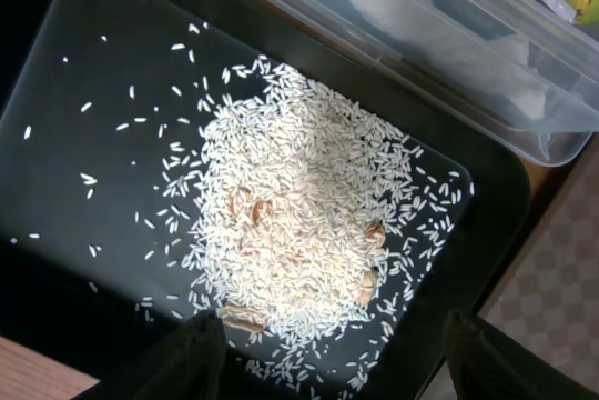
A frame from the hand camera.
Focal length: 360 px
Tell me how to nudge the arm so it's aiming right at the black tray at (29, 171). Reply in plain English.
Aiming the tool tip at the black tray without moving forward requires 16.4 cm left and 0.1 cm up.
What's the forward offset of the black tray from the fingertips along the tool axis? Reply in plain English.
Along the tool axis, the black tray sits beyond the tool tip by 11.0 cm.
